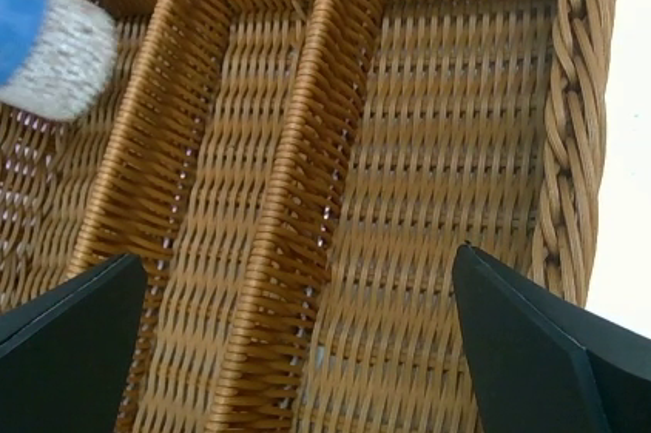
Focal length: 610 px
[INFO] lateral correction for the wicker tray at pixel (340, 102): right 1.5 cm
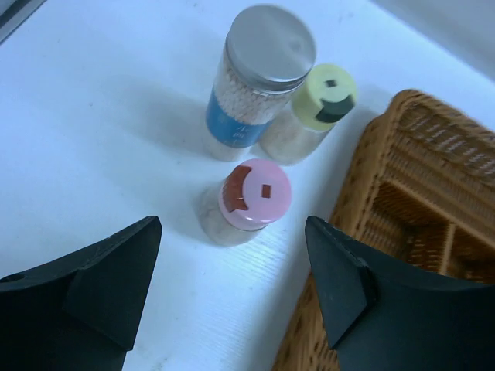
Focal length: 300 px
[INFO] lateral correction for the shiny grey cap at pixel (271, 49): right 2.3 cm
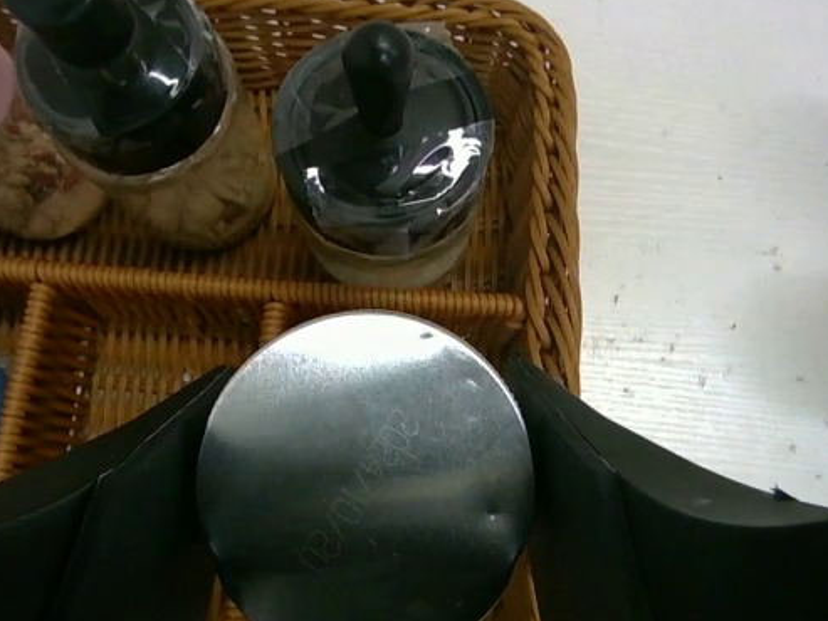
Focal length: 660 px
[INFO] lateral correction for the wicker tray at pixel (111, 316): left 11.0 cm
